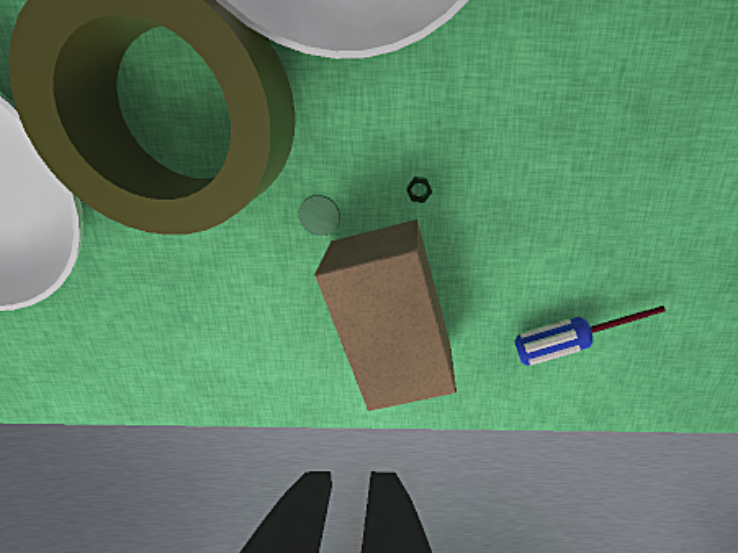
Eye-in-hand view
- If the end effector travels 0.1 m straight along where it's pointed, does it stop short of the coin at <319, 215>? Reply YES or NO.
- YES
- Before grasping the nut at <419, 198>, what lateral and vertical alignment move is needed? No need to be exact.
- right: 0.02 m, then up: 0.04 m
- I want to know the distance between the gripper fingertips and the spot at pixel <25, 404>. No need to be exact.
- approximately 0.33 m
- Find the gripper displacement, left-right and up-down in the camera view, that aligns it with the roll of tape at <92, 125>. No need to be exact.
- left: 0.14 m, then up: 0.09 m
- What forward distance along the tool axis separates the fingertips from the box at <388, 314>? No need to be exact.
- approximately 0.12 m
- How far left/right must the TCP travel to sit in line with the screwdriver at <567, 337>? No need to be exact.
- right: 0.11 m
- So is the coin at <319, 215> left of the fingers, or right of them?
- left
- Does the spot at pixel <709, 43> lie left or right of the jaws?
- right
